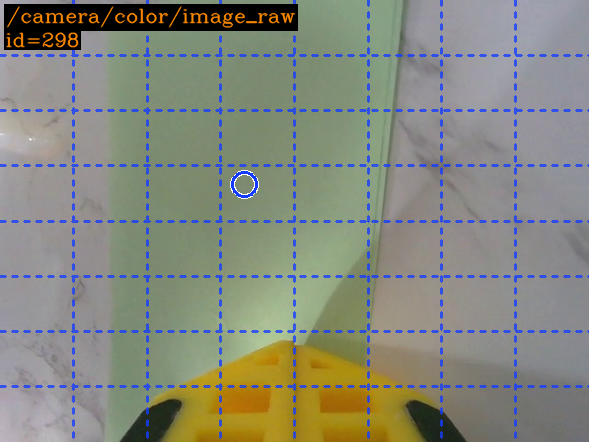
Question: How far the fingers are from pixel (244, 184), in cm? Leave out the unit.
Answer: 4.9

